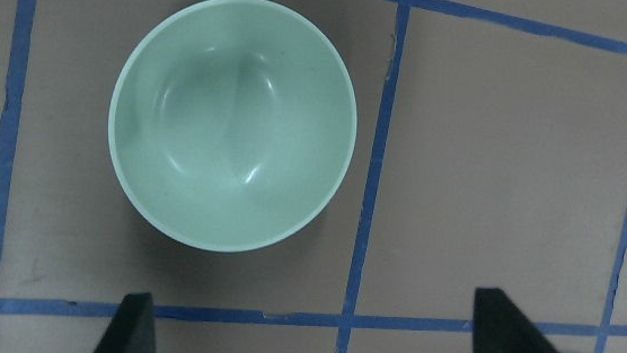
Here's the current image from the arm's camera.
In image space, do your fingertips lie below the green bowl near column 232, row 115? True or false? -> true
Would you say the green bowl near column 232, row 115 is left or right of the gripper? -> left
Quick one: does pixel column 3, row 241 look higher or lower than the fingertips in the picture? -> higher
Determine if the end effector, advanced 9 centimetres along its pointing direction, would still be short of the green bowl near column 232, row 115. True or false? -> true
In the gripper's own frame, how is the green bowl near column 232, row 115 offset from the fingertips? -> left by 3.7 centimetres, up by 3.7 centimetres, forward by 18.1 centimetres
